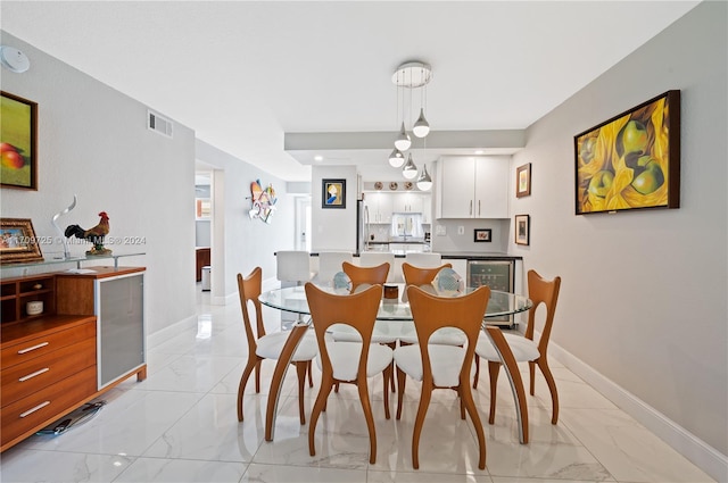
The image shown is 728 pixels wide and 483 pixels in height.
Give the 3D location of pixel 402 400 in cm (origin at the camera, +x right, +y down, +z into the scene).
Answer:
(25, 105, 220)

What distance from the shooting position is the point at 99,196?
9.58ft

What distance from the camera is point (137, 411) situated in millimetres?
2295

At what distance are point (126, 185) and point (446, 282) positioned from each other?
3.13 metres

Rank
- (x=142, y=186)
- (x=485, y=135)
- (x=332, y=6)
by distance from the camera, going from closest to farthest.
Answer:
(x=332, y=6)
(x=142, y=186)
(x=485, y=135)

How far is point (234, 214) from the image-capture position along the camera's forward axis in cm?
590

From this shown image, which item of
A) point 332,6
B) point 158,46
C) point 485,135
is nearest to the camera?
point 332,6

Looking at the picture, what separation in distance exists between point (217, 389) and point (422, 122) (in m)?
2.59

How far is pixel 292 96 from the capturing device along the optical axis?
10.3ft

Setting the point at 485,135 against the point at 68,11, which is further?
the point at 485,135

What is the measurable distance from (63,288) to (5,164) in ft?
2.83

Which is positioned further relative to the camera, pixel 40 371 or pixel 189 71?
pixel 189 71

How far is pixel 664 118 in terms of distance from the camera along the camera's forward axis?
199 cm

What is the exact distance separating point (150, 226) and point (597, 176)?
423 cm

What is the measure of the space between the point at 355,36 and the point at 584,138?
6.85ft

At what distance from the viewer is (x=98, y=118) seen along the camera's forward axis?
288 centimetres

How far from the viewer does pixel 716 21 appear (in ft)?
5.71

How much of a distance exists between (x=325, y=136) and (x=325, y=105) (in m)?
0.99

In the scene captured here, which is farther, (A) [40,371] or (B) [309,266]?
(B) [309,266]

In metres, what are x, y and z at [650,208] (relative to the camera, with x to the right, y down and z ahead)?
(1.81, -0.21, 2.12)

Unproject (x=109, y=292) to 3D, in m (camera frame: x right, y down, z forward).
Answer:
(-1.88, 0.38, 2.47)

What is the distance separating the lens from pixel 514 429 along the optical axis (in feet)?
6.98

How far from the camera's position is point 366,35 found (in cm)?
214
